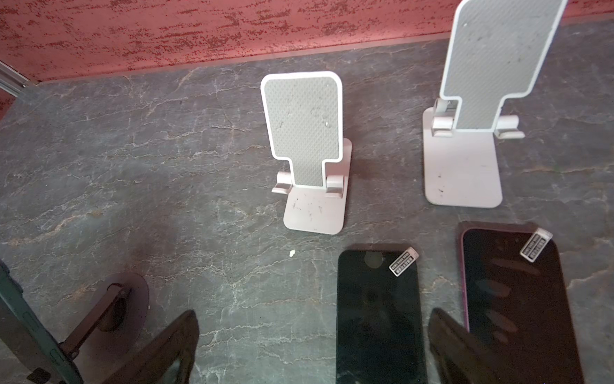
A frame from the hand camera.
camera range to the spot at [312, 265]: 0.24 meters
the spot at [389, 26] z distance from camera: 0.34 meters
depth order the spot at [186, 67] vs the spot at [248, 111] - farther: The spot at [186, 67]
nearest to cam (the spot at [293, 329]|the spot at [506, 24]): The spot at [506, 24]
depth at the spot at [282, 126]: 0.20 meters
